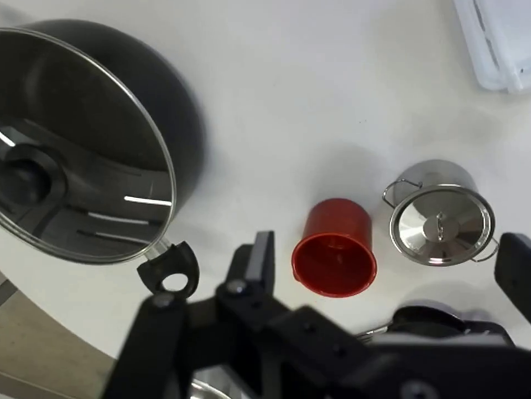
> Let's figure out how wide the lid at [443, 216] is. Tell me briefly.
Something like 0.098m.
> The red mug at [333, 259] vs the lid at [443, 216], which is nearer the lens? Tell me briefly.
Closer: the lid
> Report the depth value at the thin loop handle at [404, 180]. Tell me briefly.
0.437m, roughly.
